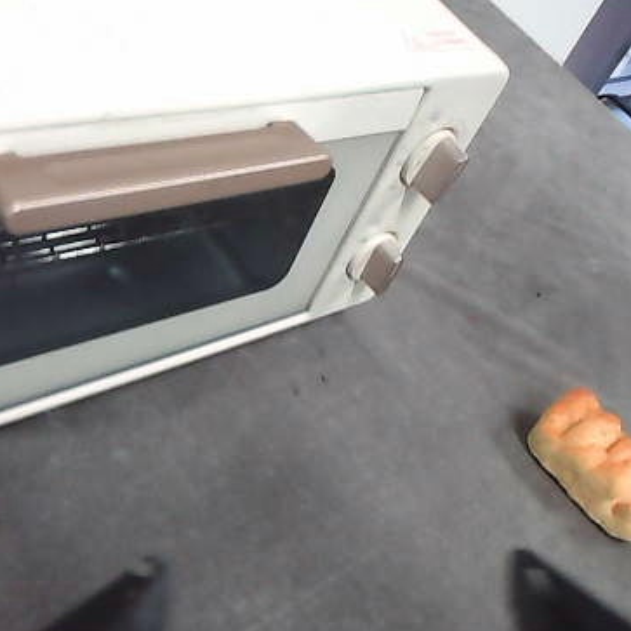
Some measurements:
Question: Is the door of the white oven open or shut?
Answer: The oven door is shut.

Question: Camera view: the small golden-orange lumpy bun at [604, 463] left or right of the gripper?
Answer: Pretty sure it's right.

Question: How far off is the small golden-orange lumpy bun at [604, 463] from whoever took this picture (inches)? Roughly is fine.
Answer: 20 inches from the camera.

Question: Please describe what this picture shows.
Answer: The picture shows a white appliance resembling a toaster oven, with a brown handle and two knobs, on a grey surface beside a golden-brown, bread-like item, with the dark tips of a gripper at the lower edge.

